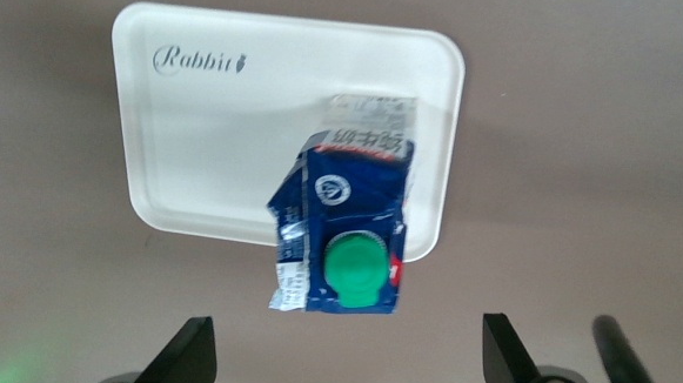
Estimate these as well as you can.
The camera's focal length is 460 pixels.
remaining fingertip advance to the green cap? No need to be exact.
Around 6cm.
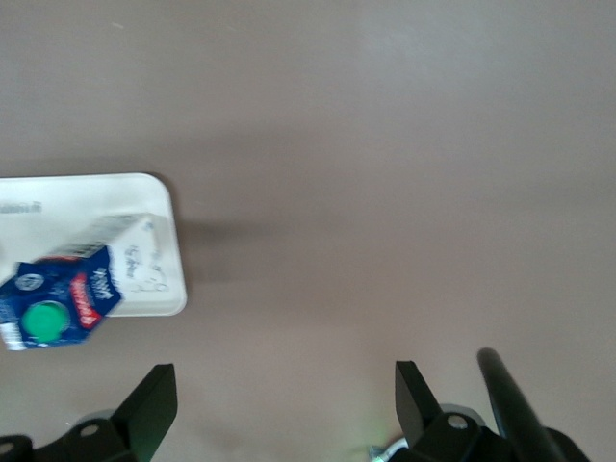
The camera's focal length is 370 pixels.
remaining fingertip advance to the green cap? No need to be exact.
Around 18cm.
